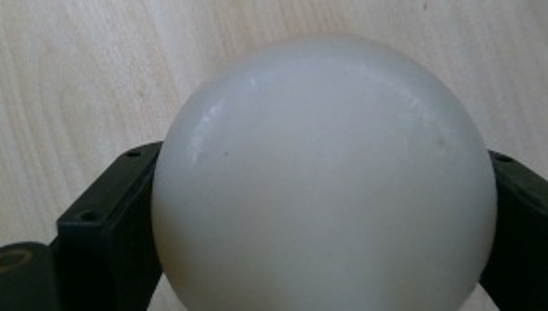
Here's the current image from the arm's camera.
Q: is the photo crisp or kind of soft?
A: a bit soft and grainy
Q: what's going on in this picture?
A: a smooth, round whitish object sits between the black jaws of a gripper, above a pale wood-grain surface.
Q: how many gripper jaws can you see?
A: two, one on each side
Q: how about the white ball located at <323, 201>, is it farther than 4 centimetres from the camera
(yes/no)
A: yes
